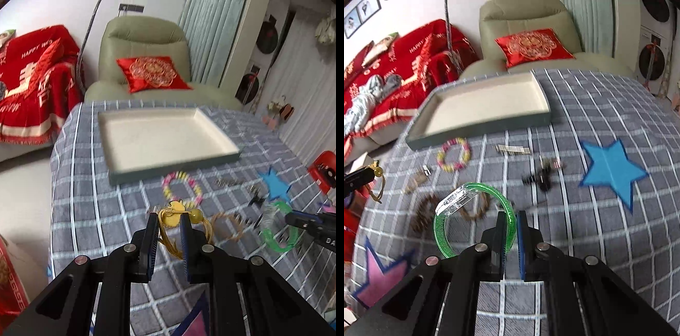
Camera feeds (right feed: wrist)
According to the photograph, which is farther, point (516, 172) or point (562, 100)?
point (562, 100)

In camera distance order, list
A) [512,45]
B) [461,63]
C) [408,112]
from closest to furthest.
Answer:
[512,45], [408,112], [461,63]

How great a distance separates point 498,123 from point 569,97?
0.188 meters

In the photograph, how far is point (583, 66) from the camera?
2.111 feet

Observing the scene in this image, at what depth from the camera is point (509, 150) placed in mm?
247

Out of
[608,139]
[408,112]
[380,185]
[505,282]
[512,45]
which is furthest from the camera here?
[408,112]

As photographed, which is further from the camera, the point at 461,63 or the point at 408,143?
the point at 461,63

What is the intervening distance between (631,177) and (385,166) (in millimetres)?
486

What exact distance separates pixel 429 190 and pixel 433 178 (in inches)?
0.94

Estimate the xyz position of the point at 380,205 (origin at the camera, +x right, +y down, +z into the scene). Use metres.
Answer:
(-0.262, 0.070, 0.230)

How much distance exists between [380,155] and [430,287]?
184.8 cm

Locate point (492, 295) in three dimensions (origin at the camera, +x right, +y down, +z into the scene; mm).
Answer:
(-21, 139, 132)

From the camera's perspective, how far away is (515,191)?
8.10 inches

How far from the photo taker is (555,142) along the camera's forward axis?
0.807ft

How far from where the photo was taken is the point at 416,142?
274mm

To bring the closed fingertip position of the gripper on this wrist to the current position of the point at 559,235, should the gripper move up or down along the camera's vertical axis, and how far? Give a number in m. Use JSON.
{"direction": "down", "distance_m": 0.032}

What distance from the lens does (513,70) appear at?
73.2 centimetres

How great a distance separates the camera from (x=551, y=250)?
0.069 m

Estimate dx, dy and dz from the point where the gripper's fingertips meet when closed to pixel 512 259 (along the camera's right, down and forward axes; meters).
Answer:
(0.002, 0.058, 0.029)

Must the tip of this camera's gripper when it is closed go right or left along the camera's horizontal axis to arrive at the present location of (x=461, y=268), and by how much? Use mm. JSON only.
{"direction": "left", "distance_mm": 21}

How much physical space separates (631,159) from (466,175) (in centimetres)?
26.6

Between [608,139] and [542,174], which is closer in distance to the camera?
[542,174]

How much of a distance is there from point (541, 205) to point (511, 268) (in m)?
0.082

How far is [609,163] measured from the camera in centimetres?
20.9

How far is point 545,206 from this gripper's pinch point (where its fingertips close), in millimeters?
73

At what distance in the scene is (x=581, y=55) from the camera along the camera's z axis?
0.761 metres

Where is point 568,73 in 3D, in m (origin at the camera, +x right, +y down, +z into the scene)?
(0.176, -0.295, 0.407)
